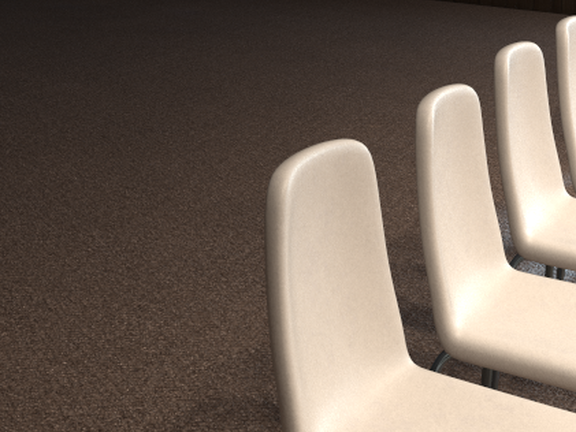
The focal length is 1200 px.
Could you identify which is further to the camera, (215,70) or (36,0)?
(36,0)

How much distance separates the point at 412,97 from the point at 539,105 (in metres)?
3.28

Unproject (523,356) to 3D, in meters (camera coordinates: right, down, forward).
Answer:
(0.43, 0.25, 2.42)

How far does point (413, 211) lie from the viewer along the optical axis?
15.5 ft

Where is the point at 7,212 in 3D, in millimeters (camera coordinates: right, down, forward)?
(-1016, -1, 4384)

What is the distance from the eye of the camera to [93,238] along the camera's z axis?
165 inches

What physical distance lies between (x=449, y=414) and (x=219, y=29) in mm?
6292

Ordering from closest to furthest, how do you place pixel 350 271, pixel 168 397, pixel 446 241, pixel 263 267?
1. pixel 350 271
2. pixel 446 241
3. pixel 168 397
4. pixel 263 267

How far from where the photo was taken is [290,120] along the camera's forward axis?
233 inches

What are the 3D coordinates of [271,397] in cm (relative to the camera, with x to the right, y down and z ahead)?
(-5, 45, 322)

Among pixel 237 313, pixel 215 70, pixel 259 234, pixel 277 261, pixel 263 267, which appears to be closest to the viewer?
pixel 277 261

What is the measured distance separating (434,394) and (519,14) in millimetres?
7681

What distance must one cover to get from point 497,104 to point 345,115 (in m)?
3.12

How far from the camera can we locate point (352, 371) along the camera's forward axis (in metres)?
2.21

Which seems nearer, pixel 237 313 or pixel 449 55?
pixel 237 313

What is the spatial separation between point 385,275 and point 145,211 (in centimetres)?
233

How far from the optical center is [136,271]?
395 centimetres

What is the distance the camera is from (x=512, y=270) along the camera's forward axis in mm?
2817

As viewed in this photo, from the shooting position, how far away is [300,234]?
207cm

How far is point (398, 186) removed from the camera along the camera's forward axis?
16.4ft

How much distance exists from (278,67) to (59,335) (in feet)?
12.8

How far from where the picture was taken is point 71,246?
4.11 meters

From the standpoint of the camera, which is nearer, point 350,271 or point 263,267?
point 350,271
